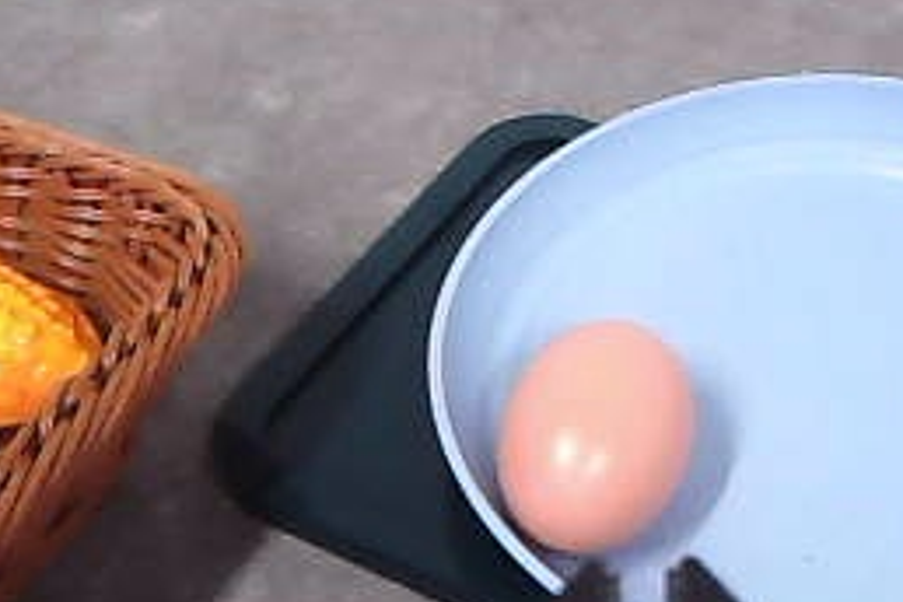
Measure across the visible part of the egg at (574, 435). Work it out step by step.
True size ≈ 4.3 cm
Edges: (502, 435), (694, 435)
Size in pixels = 694 - 502 = 192 px
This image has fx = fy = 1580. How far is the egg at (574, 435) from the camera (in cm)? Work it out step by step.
Depth = focal length * true size / size in pixels = 1580 * 4.3 / 192 = 35.4 cm
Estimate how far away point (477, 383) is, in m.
0.38
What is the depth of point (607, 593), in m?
0.12
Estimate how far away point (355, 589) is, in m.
0.36
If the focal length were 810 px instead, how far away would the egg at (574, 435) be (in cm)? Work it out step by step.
Depth = focal length * true size / size in pixels = 810 * 4.3 / 192 = 18.1 cm
